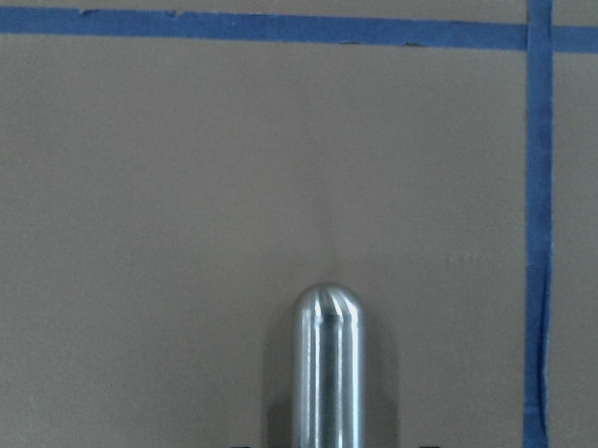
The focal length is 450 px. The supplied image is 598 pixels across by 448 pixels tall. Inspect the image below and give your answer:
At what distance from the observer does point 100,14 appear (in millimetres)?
164

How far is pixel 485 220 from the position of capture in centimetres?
16.5

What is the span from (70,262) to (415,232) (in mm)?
126

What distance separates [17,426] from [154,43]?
14.7 centimetres

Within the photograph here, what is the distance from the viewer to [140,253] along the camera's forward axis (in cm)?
16.3

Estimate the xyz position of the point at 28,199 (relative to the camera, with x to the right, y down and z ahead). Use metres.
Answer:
(-0.097, -0.009, 0.162)

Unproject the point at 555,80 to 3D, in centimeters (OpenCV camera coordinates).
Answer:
(9.6, -5.4, 16.6)

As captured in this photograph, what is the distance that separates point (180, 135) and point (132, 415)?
103 mm

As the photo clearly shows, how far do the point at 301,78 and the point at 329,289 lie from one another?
0.253ft

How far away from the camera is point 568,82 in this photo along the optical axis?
6.56 inches

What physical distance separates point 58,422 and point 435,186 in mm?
161

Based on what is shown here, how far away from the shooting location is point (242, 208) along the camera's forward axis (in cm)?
16.4

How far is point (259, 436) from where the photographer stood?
0.535ft

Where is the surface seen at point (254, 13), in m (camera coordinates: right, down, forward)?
(-0.016, -0.077, 0.165)

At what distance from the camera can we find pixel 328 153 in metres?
0.165

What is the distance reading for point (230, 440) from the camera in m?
0.163

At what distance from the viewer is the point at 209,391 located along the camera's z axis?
16.3cm

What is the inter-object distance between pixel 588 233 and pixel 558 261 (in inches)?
0.61
